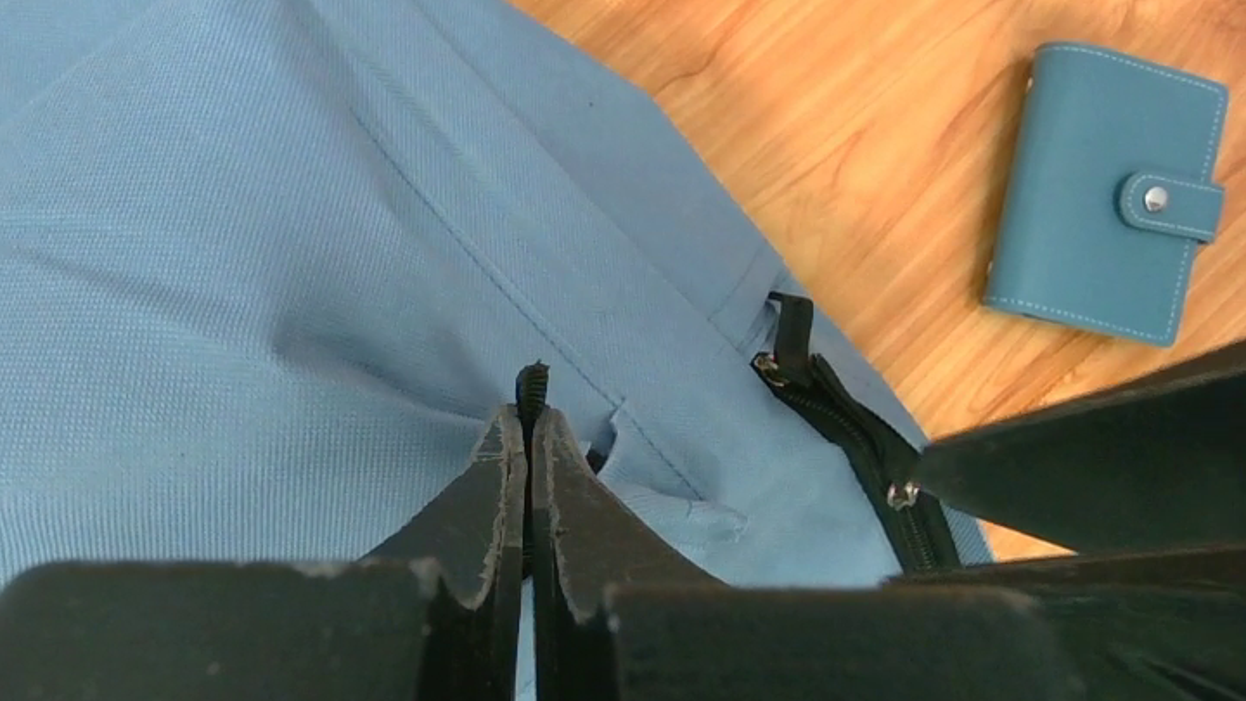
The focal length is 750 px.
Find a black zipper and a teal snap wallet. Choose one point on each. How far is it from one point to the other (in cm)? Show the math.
Black zipper: at (843, 424), depth ≈ 20.9 cm
Teal snap wallet: at (1115, 189), depth ≈ 28.1 cm
Gap across the image ≈ 15.6 cm
Depth gap = 28.1 - 20.9 = 7.2 cm
Distance = √(gap across the image² + depth gap²) = √(15.6² + 7.2²) = 17.2 cm
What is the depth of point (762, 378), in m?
0.210
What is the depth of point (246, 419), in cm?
15.7
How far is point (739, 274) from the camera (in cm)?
22.2
